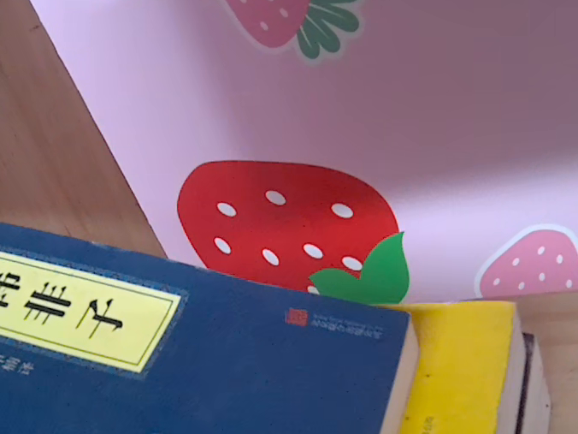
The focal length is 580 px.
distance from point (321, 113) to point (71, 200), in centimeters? 17.0cm
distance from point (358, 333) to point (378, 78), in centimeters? 22.6cm
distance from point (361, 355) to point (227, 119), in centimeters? 27.8cm
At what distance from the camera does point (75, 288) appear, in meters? 0.196m
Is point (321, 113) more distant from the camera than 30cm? yes
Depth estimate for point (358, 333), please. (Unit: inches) 6.7in
